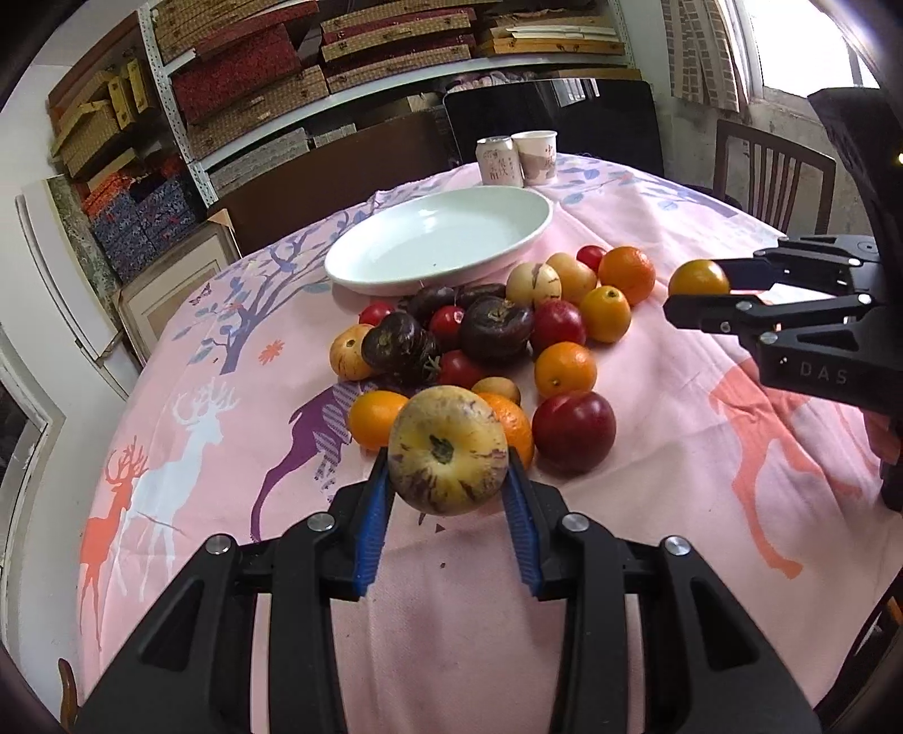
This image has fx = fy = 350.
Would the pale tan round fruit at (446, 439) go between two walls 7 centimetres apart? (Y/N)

Y

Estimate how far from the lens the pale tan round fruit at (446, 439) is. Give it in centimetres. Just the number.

9.8

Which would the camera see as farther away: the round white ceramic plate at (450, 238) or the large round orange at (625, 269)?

round white ceramic plate

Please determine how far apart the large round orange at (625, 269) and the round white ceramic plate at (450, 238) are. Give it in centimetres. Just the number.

22.1

